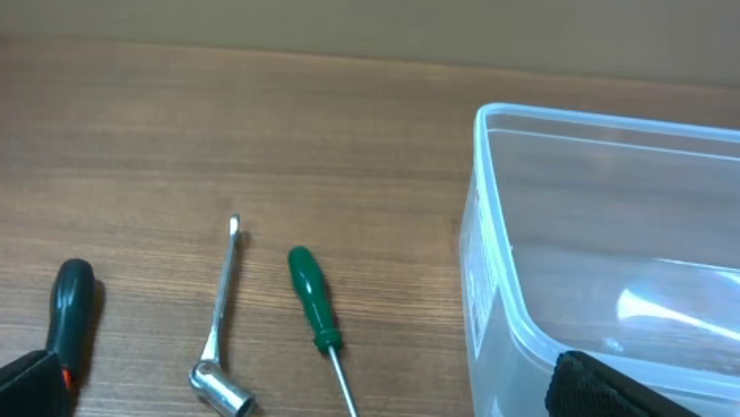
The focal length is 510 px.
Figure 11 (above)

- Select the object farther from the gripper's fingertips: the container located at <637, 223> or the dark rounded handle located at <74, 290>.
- the container
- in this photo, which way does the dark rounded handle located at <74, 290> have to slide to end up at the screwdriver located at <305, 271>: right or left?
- right
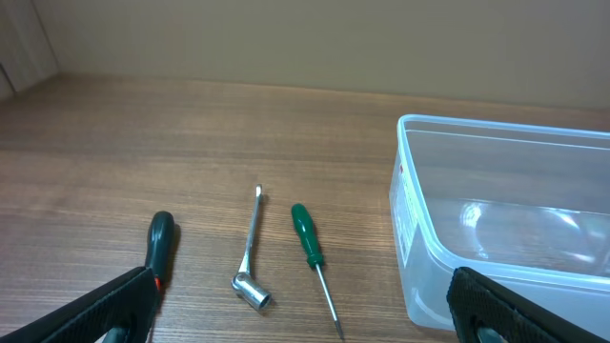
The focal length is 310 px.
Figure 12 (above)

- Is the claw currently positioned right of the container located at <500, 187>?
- no
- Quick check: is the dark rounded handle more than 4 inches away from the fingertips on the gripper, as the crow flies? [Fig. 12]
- yes
